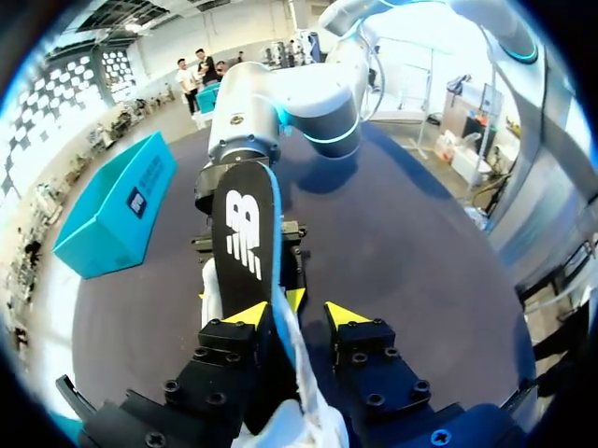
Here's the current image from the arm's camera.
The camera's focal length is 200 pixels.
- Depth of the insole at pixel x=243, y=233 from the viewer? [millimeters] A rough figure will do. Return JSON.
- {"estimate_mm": 131}
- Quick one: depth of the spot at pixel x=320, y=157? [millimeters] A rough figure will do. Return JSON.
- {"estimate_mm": 435}
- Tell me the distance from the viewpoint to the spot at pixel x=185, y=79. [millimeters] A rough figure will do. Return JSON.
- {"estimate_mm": 2579}
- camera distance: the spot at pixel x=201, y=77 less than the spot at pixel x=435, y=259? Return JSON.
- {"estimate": false}
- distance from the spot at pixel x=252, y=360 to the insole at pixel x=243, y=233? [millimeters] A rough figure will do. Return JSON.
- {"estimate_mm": 83}
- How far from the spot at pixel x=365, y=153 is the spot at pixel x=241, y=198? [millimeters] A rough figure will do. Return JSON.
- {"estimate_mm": 394}
